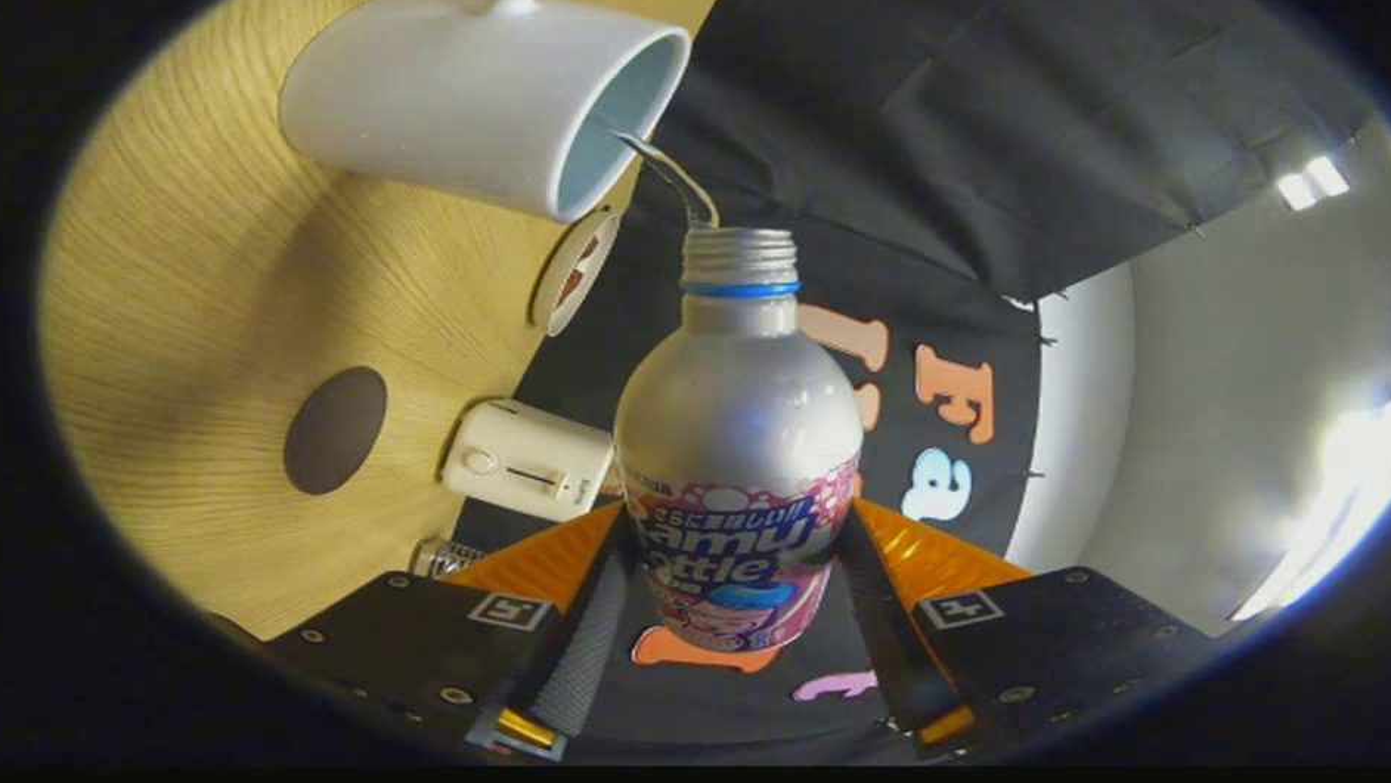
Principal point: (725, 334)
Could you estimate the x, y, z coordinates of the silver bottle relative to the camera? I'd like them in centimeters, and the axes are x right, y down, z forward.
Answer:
(0.3, 2.0, 9.9)
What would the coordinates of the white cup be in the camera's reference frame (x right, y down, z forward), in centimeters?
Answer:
(-5.5, -5.9, 7.9)
